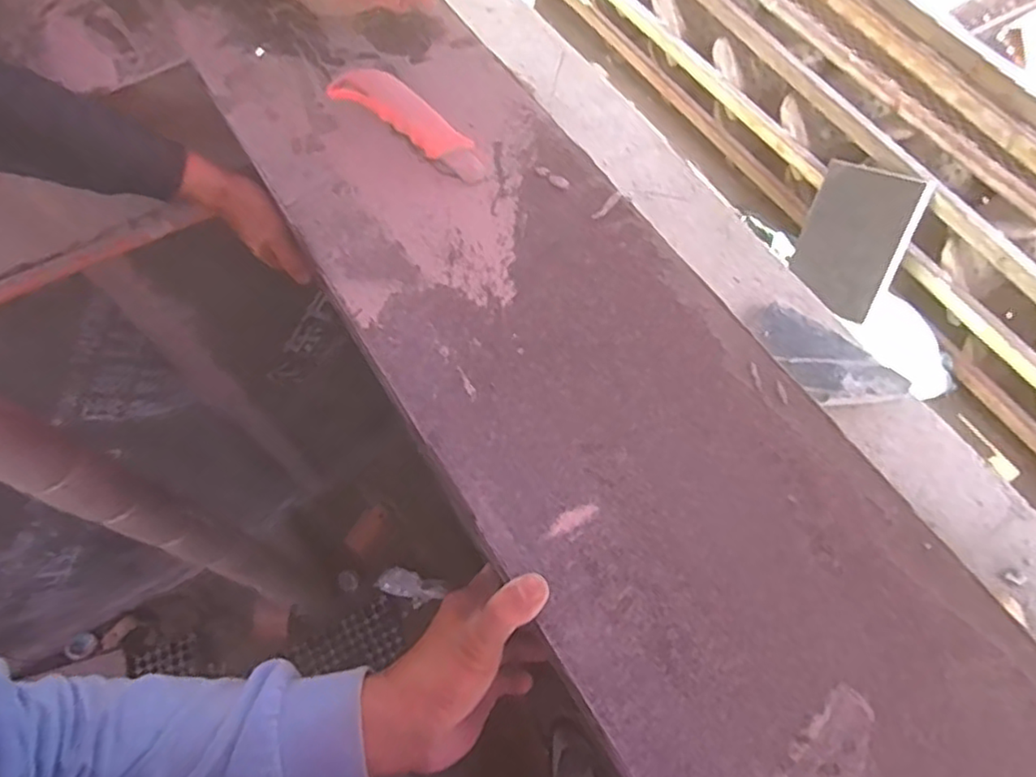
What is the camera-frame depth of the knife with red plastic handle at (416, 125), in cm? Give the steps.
Edges: (338, 76), (488, 171)
Actual size across the view: about 13.8 cm
Size in the image = sqrt((488 - 338)^2 + (171 - 76)^2) = 178 px
Focal length: about 640 px
Depth = focal length * actual size / size in the image = 640 * 13.8 / 178 = 49.6 cm
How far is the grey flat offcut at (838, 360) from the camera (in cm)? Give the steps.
Edges: (756, 309), (879, 402)
Actual size across the view: about 21.1 cm
Size in the image = sqrt((879 - 756)^2 + (402 - 309)^2) = 154 px
Depth = focal length * actual size / size in the image = 640 * 21.1 / 154 = 87.7 cm
